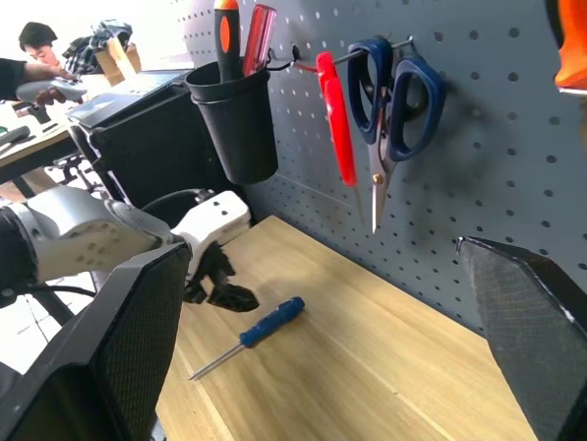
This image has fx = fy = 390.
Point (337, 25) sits 0.32 meters from the camera.
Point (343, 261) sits 0.52 meters from the camera.
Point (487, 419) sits 0.31 meters from the camera.
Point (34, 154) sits 1.18 meters from the camera.
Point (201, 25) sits 0.53 meters from the camera.
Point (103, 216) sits 0.31 meters from the camera.
